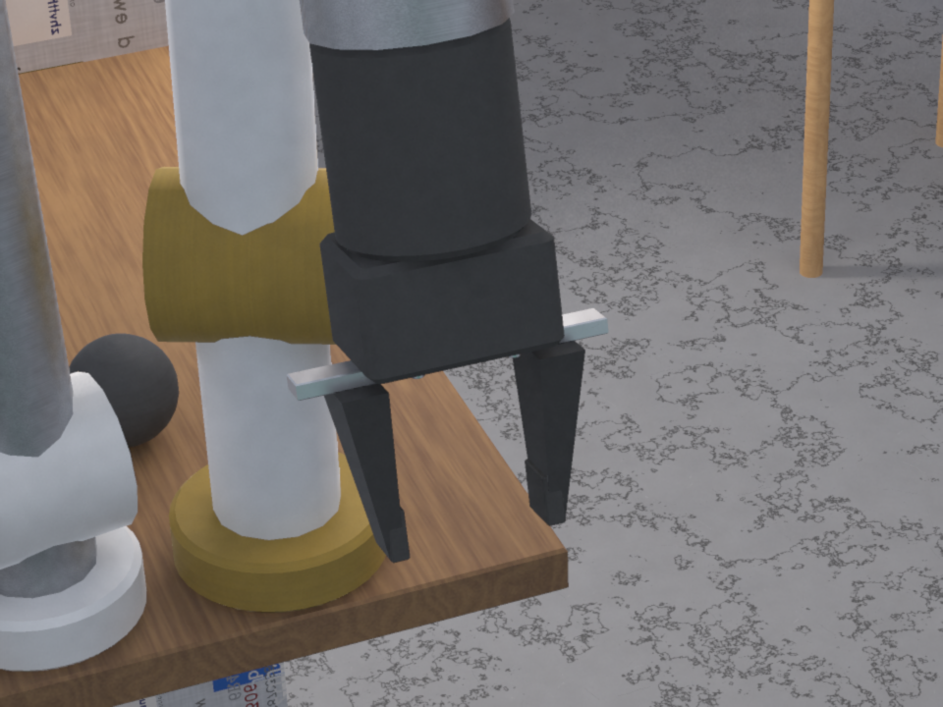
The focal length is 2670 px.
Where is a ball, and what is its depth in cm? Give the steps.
Pixel: (133, 382)
Opposite edges: (98, 339), (166, 425)
Size in the image = √((166 - 98)² + (425 - 339)²) = 110 px
Actual size ≈ 6.7 cm
Depth = focal length × actual size / size in the image = 2670 × 6.7 / 110 = 162.6 cm
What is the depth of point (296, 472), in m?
1.487
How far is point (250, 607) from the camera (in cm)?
150.2
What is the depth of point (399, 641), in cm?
264.5
